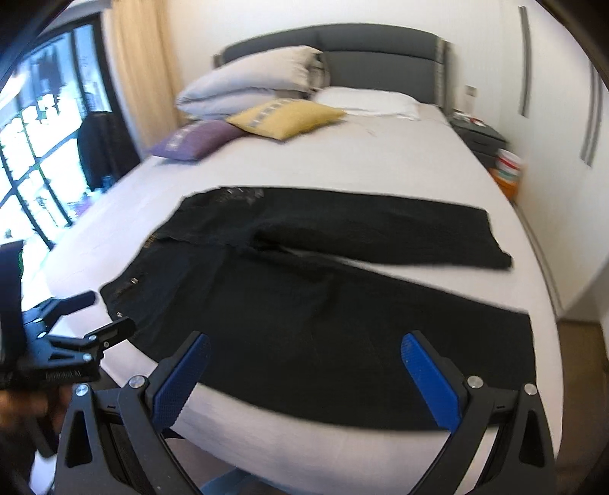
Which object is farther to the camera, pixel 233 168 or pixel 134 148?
pixel 134 148

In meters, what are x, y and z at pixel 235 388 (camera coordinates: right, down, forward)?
(-0.077, 0.134, 0.221)

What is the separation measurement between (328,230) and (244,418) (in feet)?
0.89

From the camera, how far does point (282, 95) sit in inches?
45.89

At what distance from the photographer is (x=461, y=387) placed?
6.3cm

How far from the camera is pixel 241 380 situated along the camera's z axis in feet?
0.74

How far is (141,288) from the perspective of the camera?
13.09 inches

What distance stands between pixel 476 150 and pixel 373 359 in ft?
5.79

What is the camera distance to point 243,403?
8.41 inches

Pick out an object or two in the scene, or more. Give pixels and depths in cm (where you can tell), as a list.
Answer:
- yellow cushion (286, 118): 80.4 cm
- window (34, 126)
- purple cushion (194, 139): 79.1 cm
- dark nightstand (480, 137): 112.8 cm

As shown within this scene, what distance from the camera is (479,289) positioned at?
274 mm

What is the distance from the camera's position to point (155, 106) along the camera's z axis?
149.2 centimetres

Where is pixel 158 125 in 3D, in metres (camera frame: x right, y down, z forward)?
(-1.403, -1.329, 1.614)

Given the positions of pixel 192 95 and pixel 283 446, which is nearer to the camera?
pixel 283 446

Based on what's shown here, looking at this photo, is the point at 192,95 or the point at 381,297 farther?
the point at 192,95

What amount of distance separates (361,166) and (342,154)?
0.11 m

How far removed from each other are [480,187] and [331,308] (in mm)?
549

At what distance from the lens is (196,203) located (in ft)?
1.59
